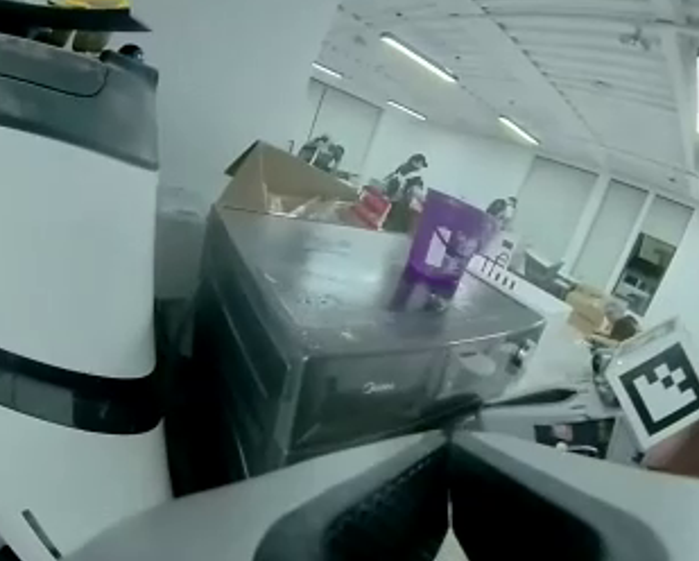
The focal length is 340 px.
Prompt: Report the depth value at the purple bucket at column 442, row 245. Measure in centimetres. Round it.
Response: 70 centimetres.

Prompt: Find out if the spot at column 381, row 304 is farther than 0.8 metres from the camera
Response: No.

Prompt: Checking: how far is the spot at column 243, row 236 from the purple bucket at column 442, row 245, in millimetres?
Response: 392 millimetres.

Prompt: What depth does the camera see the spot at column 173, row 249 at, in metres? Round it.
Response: 1.16 metres.

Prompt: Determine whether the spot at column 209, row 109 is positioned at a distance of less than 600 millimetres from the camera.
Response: No.

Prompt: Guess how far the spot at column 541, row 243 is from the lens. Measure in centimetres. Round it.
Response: 433 centimetres.

